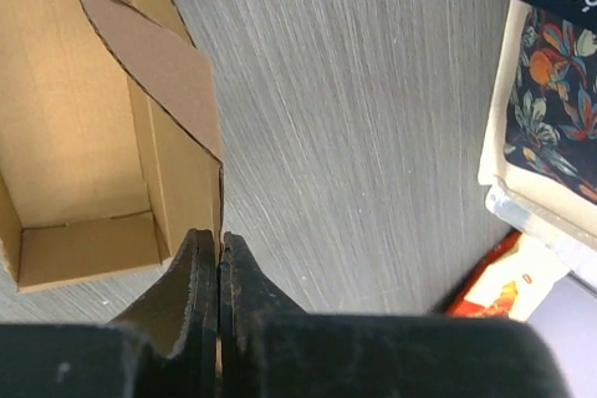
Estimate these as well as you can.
If the box near (x=75, y=103) were knocked straight sideways toward the farther of the photo's left and right edges, which edge would it head for, left or right?
A. right
B. left
A.
Compared with panning right, does panning the camera left carry less or more chance of the box near (x=75, y=103) blocking the middle of the view?
A. less
B. more
B.
